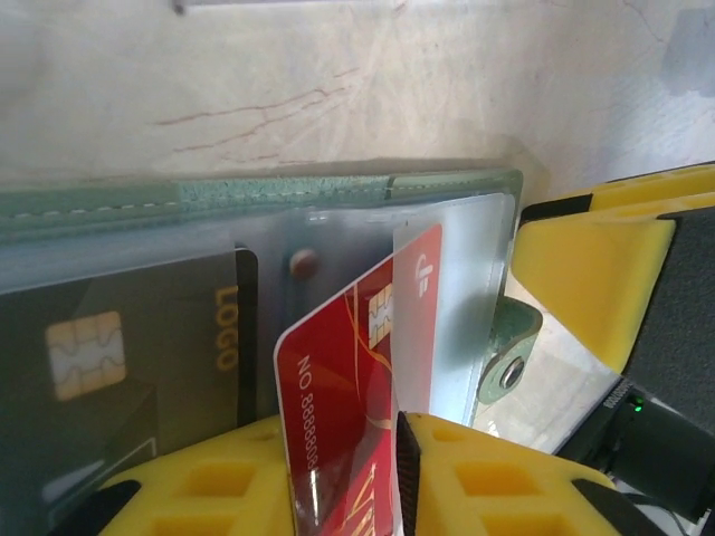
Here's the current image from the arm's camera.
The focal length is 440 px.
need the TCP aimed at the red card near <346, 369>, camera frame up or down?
up

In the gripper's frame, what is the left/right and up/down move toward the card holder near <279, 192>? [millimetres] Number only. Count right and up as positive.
-14, +50

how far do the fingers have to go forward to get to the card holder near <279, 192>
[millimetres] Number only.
10

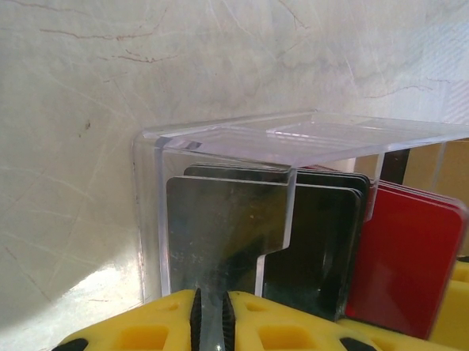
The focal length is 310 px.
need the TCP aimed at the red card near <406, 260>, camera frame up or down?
up

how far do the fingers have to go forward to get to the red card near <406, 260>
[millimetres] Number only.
6

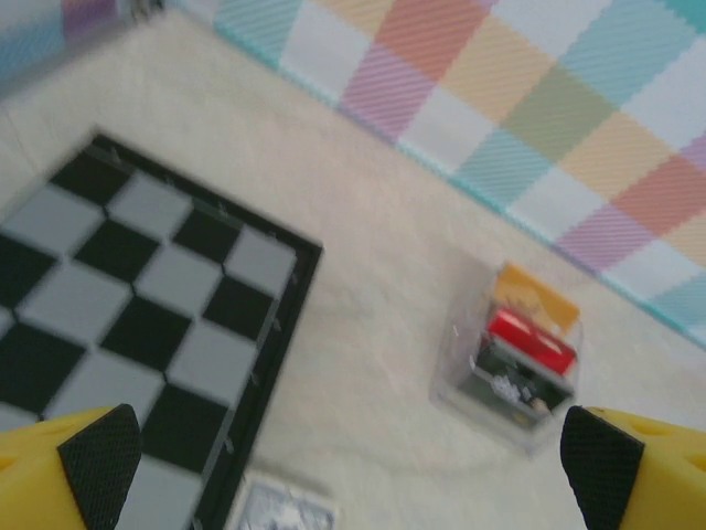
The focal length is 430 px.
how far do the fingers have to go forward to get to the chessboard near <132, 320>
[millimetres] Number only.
136

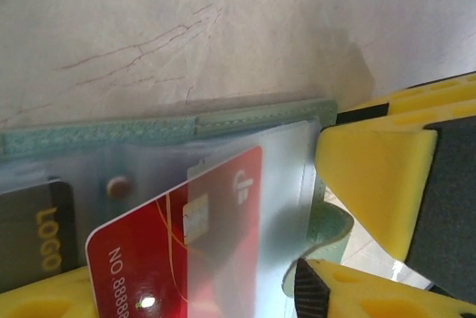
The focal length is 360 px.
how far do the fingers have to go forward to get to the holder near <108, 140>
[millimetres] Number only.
9

